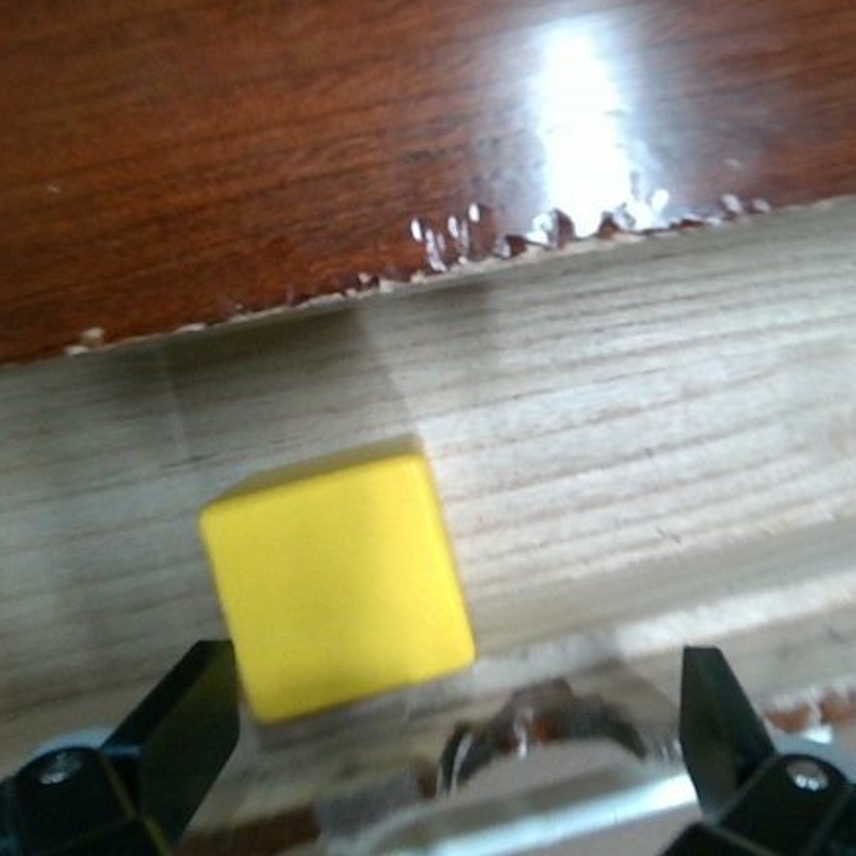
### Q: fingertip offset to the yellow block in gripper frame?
2.8 cm to the left, then 2.6 cm up, then 0.3 cm back

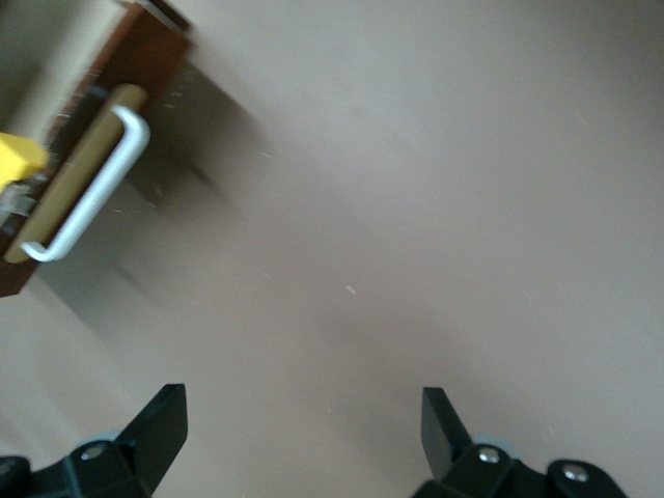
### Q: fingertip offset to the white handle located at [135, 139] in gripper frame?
16.3 cm to the left, then 13.5 cm up, then 20.7 cm forward

